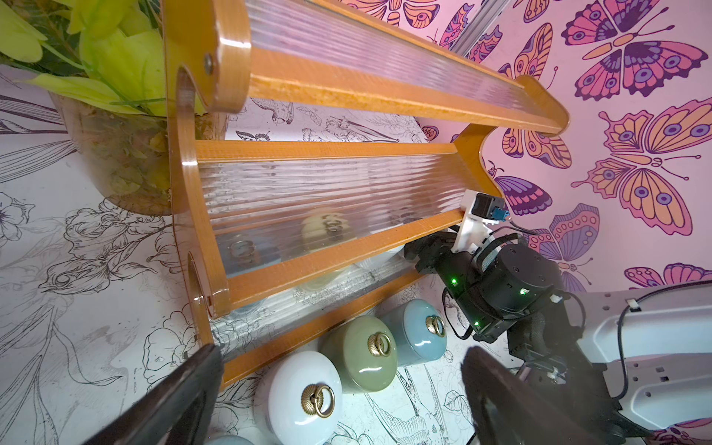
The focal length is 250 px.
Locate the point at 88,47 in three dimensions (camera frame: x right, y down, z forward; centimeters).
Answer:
(-18.4, -11.5, 17.8)

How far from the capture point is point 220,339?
0.292 m

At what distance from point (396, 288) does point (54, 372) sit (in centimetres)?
41.5

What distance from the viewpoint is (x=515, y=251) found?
0.307 m

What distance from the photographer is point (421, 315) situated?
1.117 feet

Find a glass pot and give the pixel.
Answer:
(127, 165)

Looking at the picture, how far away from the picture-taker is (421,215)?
345 mm

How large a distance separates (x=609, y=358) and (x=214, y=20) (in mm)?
445

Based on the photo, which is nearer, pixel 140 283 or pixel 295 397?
pixel 295 397

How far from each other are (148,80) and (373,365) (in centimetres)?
32.5

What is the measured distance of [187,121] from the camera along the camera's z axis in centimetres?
16.5

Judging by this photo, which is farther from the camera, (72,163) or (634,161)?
(634,161)

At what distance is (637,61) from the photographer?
48.3 cm

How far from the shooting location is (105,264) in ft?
0.908

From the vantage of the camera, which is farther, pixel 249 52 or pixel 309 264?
pixel 309 264

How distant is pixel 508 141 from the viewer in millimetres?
677

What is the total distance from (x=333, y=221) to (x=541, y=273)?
246 mm

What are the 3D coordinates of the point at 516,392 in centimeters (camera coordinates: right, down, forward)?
(5.0, 4.7, 7.2)
